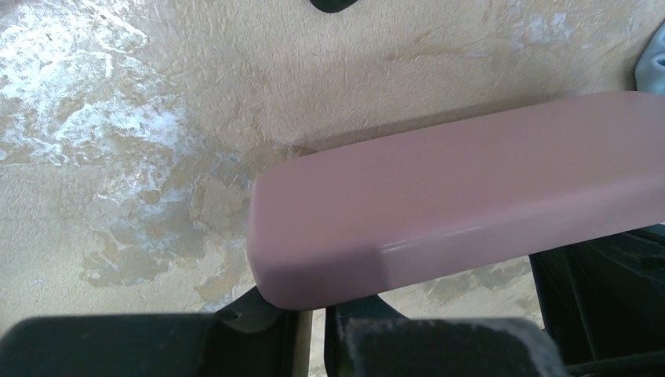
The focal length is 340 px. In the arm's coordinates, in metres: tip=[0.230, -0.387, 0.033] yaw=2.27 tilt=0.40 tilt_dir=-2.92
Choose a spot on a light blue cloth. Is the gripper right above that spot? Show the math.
Light blue cloth: at (649, 70)
Going straight down, the gripper lands at: (313, 220)
Error right in the picture ≈ 0.151 m
Error up in the picture ≈ 0.071 m
Picture right, in the arm's axes = (cos(yaw), sin(yaw)) = (cos(2.27), sin(2.27)) = (-0.644, 0.765)
Picture up, in the arm's axes = (-sin(yaw), cos(yaw)) = (-0.765, -0.644)
Move = error right × picture right + error up × picture up = 0.151 × (-0.644, 0.765) + 0.071 × (-0.765, -0.644) = (-0.152, 0.070) m
Goal = tip + move = (0.230, -0.387) + (-0.152, 0.070) = (0.078, -0.317) m
Length of the move = √((-0.152)² + 0.070²) = 0.167 m
Lined up (within 0.02 m)? 0.167 ≥ 0.02, so no
